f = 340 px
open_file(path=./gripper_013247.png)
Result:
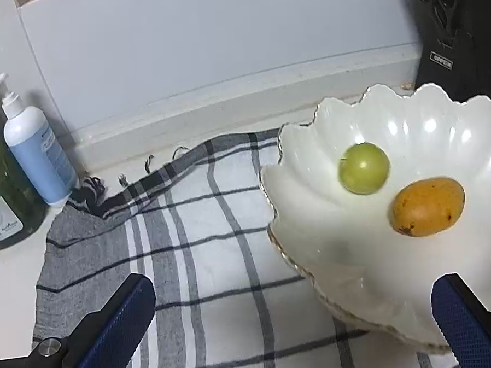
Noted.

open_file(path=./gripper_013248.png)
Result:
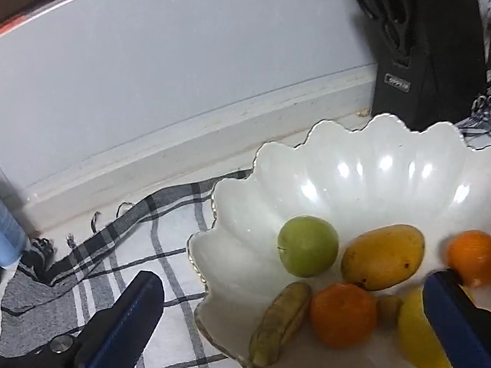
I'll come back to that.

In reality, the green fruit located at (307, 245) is 1.9 inches wide.
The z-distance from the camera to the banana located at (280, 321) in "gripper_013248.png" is 7.4 inches.
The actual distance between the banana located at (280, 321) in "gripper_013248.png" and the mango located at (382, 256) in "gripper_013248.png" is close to 3.6 inches.
